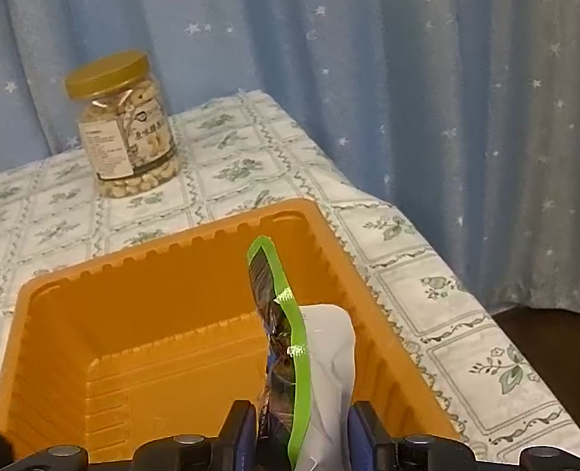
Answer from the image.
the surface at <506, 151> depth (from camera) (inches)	44.2
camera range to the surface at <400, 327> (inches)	14.0
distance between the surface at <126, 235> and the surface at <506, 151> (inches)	34.4
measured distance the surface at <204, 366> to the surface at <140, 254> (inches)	3.4
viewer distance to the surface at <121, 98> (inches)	21.7
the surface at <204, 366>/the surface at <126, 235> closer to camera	surface at <204, 366>
